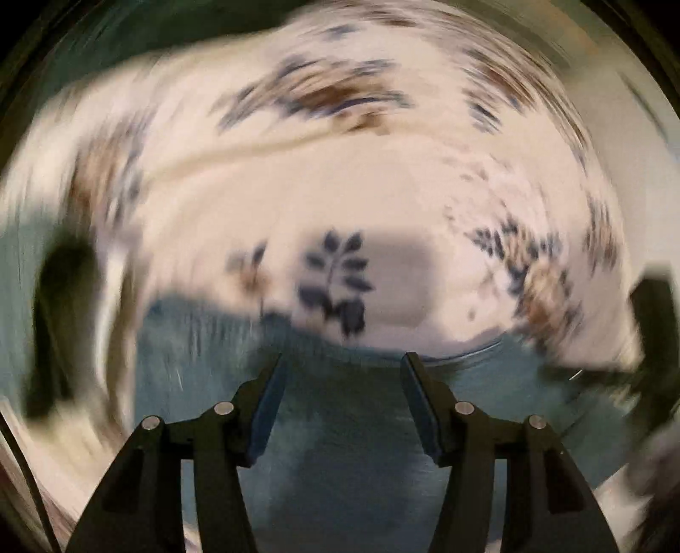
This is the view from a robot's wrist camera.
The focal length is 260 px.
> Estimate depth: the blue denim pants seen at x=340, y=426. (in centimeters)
19.2 centimetres.
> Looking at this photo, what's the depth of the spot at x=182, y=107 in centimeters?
21.5 centimetres.
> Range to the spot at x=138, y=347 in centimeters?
16.8 centimetres.
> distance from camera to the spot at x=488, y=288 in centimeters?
24.5 centimetres.
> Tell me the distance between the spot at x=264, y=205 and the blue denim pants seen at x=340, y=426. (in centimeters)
20.1 centimetres.
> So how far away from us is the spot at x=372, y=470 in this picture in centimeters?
18.4 centimetres.
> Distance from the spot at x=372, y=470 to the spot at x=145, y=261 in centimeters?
26.9 centimetres.
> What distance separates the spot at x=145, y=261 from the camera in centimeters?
18.4 centimetres.
